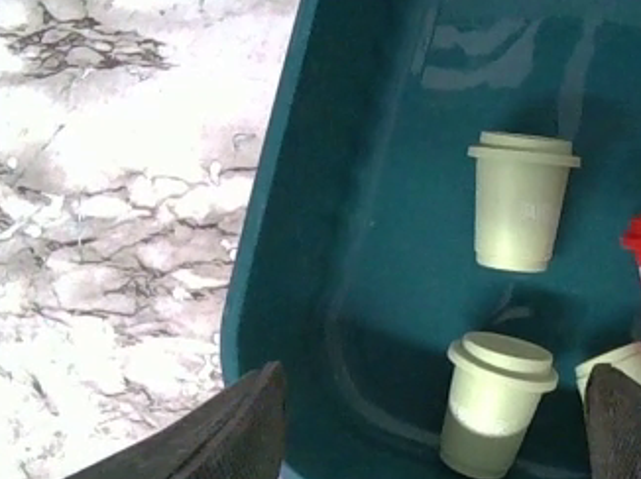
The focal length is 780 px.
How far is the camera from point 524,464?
25.6 cm

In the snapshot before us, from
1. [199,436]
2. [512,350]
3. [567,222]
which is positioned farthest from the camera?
[567,222]

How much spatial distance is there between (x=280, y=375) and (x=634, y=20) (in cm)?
19.2

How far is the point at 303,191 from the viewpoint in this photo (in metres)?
0.247

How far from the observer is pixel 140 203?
31.4 centimetres

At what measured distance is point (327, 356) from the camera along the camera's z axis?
27.7 cm

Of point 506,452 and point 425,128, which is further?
point 425,128

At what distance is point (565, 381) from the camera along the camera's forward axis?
257 mm

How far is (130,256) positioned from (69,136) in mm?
54

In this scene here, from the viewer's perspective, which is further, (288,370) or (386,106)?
(386,106)

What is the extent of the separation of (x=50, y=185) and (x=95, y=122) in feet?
0.101

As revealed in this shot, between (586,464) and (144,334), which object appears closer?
(586,464)

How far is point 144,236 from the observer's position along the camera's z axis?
313 mm

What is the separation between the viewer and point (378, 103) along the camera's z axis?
0.912ft

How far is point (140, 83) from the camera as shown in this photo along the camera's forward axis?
318mm

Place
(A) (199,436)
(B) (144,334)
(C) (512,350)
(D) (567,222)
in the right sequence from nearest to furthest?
(A) (199,436) < (C) (512,350) < (D) (567,222) < (B) (144,334)

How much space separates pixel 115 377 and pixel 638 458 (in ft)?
0.803

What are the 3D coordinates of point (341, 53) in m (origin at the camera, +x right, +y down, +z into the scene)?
(0.007, -0.058, 0.248)

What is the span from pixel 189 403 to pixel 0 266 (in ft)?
0.317

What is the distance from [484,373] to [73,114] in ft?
0.640

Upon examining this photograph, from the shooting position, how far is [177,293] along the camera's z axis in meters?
0.307

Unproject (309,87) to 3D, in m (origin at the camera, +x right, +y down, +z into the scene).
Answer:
(-0.002, -0.045, 0.235)

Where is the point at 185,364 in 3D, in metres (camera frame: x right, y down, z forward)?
(-0.050, 0.048, 0.303)
